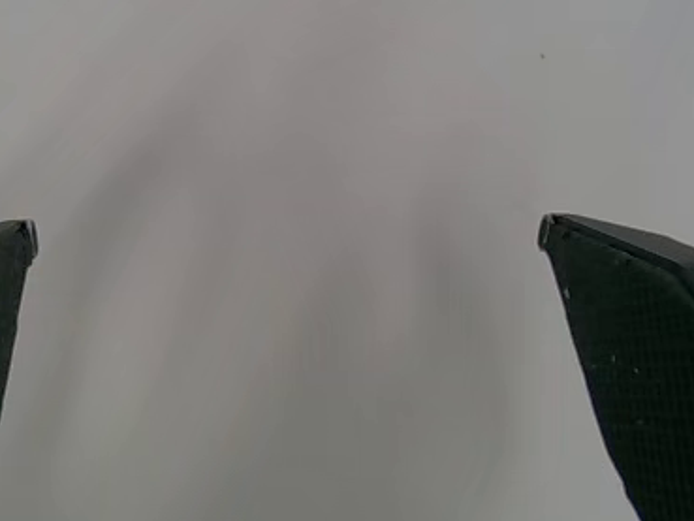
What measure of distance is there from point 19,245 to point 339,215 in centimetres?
10.2

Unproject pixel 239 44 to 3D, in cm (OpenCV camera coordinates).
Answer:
(-3.2, -6.5, 21.7)

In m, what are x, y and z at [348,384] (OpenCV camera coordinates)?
(0.000, 0.025, 0.157)

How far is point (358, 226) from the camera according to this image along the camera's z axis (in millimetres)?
184

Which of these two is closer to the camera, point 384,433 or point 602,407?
point 602,407

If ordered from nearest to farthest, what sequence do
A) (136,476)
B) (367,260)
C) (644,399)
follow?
(644,399) → (136,476) → (367,260)

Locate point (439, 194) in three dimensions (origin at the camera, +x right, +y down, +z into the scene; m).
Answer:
(0.023, -0.017, 0.196)

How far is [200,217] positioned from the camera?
175 millimetres

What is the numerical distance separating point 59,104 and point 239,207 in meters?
0.057

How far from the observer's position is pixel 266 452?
144 millimetres

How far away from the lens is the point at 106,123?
0.609 ft

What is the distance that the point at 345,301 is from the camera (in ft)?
0.557

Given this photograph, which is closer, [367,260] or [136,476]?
[136,476]

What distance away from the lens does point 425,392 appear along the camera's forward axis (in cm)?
15.6

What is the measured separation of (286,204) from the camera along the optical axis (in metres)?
0.184

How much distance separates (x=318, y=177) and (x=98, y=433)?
3.36 inches

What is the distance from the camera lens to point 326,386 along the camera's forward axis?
0.156 metres

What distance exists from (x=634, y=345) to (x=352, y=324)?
86mm

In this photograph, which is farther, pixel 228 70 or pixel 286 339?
pixel 228 70

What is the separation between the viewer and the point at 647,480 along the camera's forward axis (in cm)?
8.5

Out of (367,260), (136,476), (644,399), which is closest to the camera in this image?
(644,399)

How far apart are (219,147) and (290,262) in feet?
0.129

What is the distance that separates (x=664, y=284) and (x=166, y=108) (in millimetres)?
146
